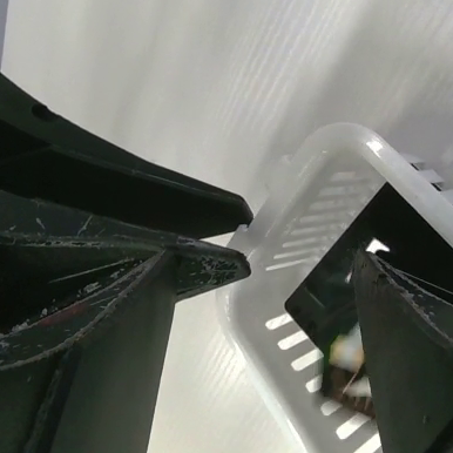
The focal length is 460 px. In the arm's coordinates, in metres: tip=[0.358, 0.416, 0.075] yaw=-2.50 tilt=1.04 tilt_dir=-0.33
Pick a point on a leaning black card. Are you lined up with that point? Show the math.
Leaning black card: at (330, 295)
Where the gripper would land, going straight down: (327, 247)
Offset right in the image ≈ 0.002 m
Offset up in the image ≈ -0.018 m
Image right, in the arm's axes = (cos(yaw), sin(yaw)) = (cos(-2.50), sin(-2.50)) = (-0.801, -0.598)
Image up, in the arm's axes = (-sin(yaw), cos(yaw)) = (0.598, -0.801)
Move = offset right × image right + offset up × image up = 0.002 × (-0.801, -0.598) + (-0.018) × (0.598, -0.801) = (-0.012, 0.013) m
New position = tip + move = (0.358, 0.416) + (-0.012, 0.013) = (0.346, 0.429) m
Length of the move = √((-0.012)² + 0.013²) = 0.018 m
Lined up (within 0.02 m)? 0.018 < 0.02, so yes
